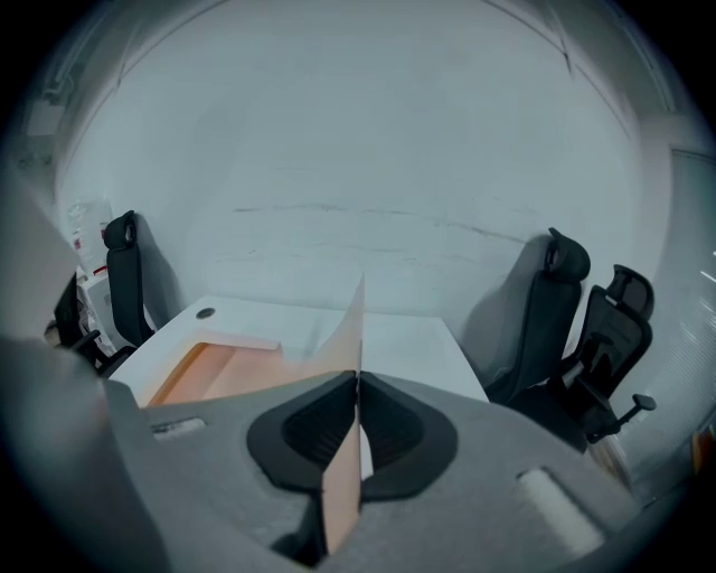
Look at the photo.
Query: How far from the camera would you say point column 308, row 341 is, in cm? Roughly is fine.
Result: 43
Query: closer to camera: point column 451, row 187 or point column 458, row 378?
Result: point column 458, row 378
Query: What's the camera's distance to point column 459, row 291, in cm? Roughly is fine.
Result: 54
